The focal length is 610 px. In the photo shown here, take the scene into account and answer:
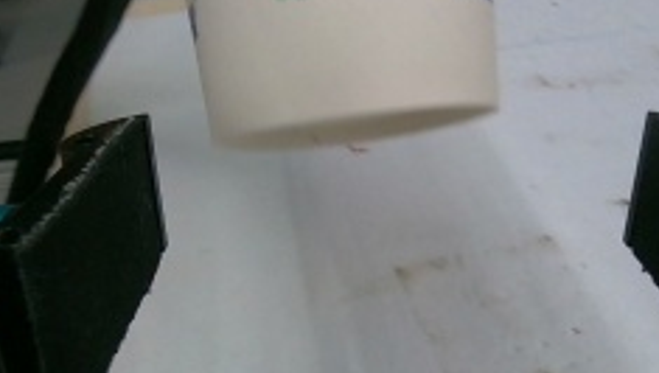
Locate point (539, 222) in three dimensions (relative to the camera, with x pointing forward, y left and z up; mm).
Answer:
(279, -97, -17)

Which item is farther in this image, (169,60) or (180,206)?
(169,60)

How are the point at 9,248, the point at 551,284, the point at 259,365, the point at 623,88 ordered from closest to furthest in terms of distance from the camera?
1. the point at 9,248
2. the point at 259,365
3. the point at 551,284
4. the point at 623,88

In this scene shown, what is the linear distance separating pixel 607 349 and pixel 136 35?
38.1 centimetres

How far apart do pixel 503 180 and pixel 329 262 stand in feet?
0.336

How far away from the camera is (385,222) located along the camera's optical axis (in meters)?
0.283

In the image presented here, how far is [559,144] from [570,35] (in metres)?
0.145

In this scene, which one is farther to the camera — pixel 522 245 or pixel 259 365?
pixel 522 245

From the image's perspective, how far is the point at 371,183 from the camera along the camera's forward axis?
306 millimetres

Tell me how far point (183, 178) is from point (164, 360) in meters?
0.112

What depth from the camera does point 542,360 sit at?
0.221 meters

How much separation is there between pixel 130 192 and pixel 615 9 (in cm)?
47.1

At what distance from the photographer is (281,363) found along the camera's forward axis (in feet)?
0.740

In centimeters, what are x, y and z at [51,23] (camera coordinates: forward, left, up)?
(203.7, 91.8, 54.0)

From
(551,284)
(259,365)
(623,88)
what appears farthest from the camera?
(623,88)

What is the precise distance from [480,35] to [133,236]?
0.216 feet

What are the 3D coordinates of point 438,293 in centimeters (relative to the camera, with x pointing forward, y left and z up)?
(24.9, -4.5, -4.4)

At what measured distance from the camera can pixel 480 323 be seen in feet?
0.774

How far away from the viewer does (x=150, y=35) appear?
0.455 meters

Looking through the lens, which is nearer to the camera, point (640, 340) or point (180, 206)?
point (640, 340)

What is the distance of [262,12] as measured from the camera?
9.6 cm

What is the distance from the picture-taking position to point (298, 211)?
29.2 centimetres

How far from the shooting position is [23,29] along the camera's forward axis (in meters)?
2.002
